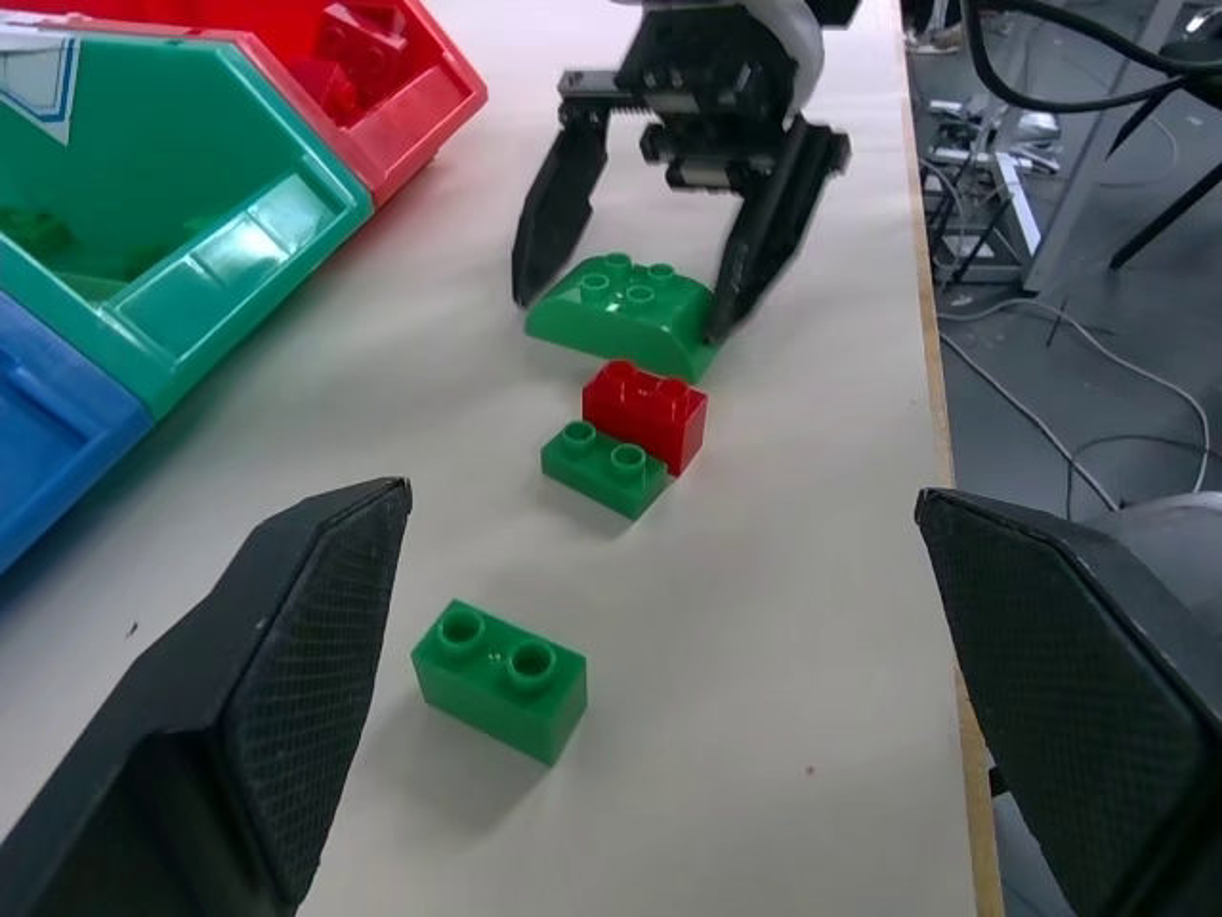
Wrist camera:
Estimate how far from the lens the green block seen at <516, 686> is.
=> About 145 mm
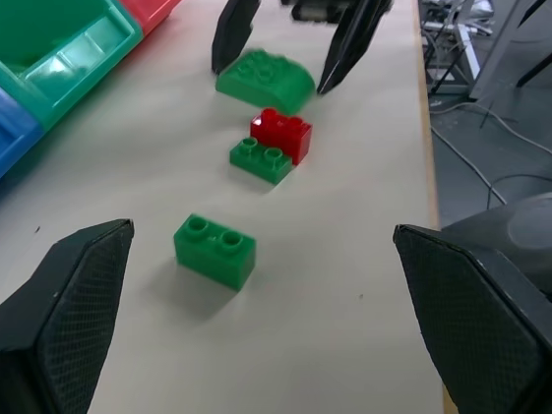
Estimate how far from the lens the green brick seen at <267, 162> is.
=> About 212 mm
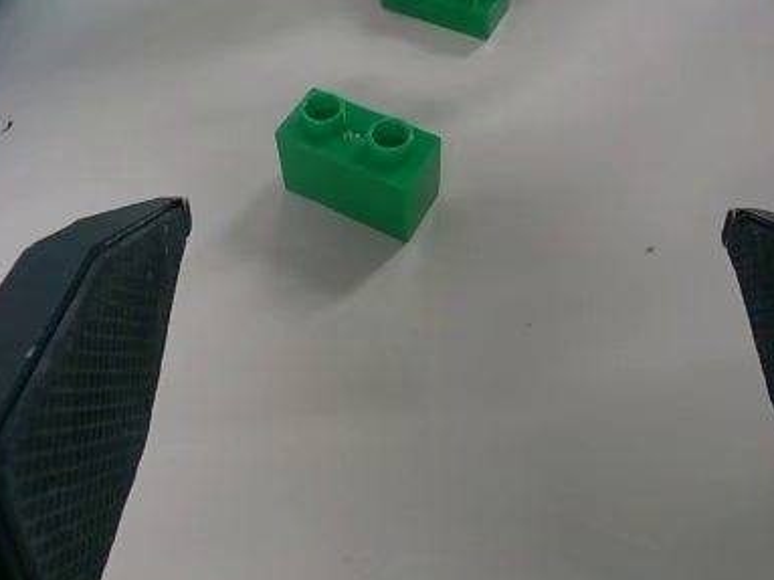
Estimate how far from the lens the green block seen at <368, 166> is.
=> About 165 mm
